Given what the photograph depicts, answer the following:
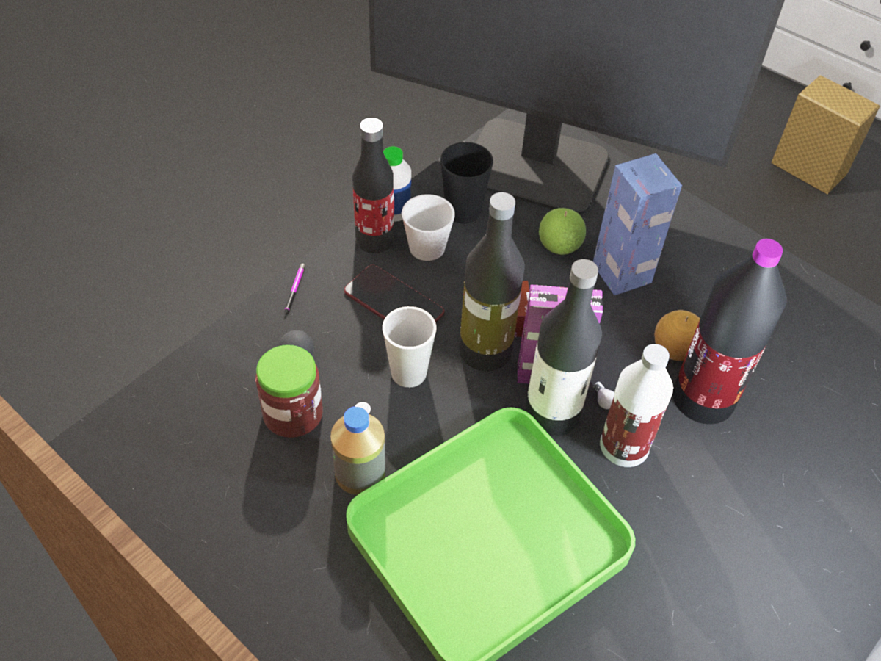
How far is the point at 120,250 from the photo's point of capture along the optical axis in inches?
98.54

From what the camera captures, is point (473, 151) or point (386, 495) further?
point (473, 151)

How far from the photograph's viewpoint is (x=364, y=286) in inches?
58.52

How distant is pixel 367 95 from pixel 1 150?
1.02 metres

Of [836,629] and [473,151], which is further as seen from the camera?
[473,151]

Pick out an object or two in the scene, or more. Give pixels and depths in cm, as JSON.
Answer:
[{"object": "cup", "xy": [465, 189], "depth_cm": 150.8}, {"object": "bottle", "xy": [357, 451], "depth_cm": 120.7}]

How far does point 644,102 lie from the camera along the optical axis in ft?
4.87

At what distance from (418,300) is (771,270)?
52.5cm

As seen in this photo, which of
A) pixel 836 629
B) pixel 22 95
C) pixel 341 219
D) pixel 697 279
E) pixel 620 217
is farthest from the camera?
pixel 22 95

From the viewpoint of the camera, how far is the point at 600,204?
1.62m

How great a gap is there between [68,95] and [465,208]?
1781 mm

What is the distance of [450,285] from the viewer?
150.3 cm

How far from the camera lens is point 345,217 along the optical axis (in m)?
2.60

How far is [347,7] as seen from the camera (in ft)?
10.35

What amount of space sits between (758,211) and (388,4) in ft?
4.87

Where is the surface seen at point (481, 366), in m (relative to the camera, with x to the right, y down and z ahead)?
(0.058, 0.050, 1.400)

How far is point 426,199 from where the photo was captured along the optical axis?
1.51 metres

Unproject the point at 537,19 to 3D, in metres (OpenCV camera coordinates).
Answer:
(0.140, -0.452, 1.444)
